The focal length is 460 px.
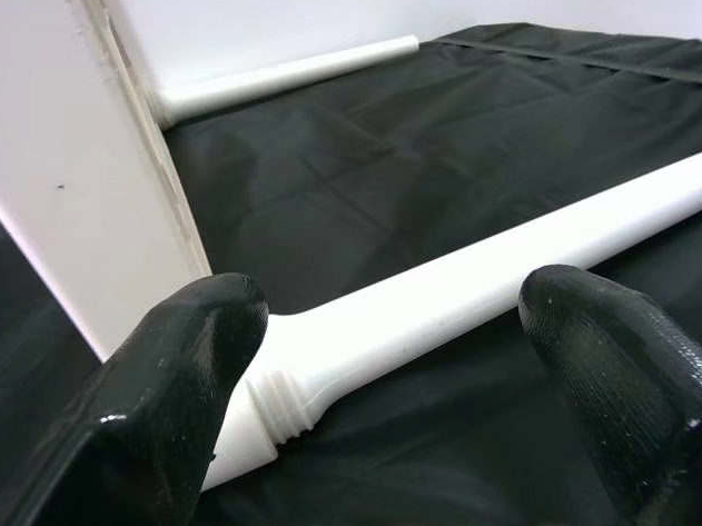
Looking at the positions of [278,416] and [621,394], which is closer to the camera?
[621,394]

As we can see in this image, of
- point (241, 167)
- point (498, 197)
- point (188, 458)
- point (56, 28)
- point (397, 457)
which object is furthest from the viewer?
point (241, 167)

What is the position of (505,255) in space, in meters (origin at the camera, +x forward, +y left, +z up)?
(0.203, -0.070, 0.004)

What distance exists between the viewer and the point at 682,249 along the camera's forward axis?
219 mm

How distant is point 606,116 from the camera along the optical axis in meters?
0.367

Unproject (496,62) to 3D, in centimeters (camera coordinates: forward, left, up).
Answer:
(52.5, -17.1, 23.5)

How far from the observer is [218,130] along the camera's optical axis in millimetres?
505

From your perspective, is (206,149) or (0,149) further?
(206,149)

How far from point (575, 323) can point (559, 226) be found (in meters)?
0.154

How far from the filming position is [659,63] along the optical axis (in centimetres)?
43.9

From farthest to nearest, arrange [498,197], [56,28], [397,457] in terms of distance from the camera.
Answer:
1. [498,197]
2. [397,457]
3. [56,28]

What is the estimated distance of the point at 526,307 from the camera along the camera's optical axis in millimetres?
99

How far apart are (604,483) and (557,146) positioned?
31.2 centimetres

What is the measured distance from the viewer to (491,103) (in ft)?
1.396

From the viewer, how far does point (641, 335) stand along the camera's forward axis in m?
0.067

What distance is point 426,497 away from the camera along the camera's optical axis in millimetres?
145

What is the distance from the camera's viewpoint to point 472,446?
15.6 centimetres

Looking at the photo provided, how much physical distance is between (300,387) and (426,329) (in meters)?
0.055

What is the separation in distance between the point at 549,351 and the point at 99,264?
0.116m

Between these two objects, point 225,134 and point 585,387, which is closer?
point 585,387

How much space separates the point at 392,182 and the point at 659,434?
11.23 inches

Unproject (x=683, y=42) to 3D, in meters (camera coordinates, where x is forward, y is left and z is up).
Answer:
(0.485, -0.361, 0.239)
